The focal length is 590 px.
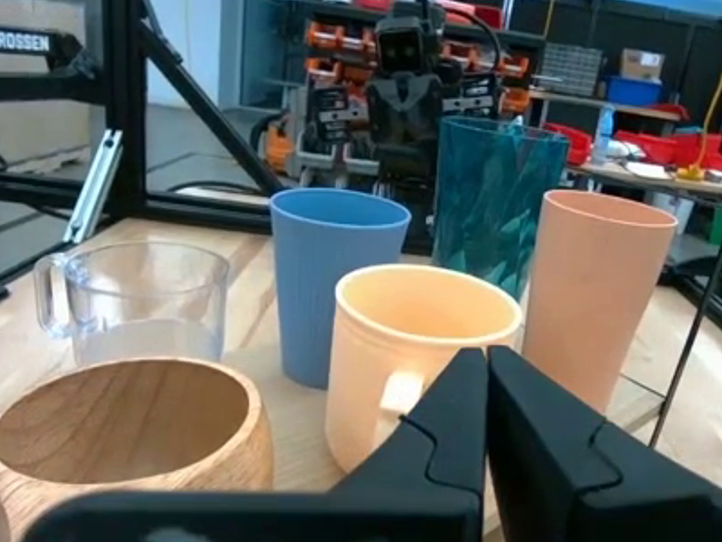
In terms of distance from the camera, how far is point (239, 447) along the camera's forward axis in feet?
0.634

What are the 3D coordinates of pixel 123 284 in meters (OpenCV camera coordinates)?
(-0.117, 0.007, 0.305)

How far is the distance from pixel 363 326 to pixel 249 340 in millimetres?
275

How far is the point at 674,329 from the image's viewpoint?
603mm

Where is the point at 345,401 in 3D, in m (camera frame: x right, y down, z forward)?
(-0.006, 0.059, 0.264)

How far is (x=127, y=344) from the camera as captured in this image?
282 mm

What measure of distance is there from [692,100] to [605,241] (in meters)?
4.838

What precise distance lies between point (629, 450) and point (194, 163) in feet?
15.572

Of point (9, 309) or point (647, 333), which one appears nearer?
point (9, 309)

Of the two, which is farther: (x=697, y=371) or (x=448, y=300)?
(x=697, y=371)

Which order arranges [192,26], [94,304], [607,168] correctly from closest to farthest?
[94,304] < [607,168] < [192,26]

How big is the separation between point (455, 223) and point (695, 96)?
480.2cm

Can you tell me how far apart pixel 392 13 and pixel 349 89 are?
1.827 metres

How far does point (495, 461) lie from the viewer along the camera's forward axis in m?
0.087

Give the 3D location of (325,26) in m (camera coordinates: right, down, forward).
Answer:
(-0.132, -0.955, 2.306)

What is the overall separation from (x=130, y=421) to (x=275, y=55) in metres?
5.213

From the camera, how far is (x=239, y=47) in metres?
5.040

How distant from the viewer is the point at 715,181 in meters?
2.269

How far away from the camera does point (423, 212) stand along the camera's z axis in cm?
74.7

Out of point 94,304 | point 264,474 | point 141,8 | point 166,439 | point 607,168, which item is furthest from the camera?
point 607,168

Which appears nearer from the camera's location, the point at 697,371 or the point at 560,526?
the point at 560,526

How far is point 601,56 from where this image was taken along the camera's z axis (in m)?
4.135

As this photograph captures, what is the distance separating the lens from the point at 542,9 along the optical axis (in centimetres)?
430.2
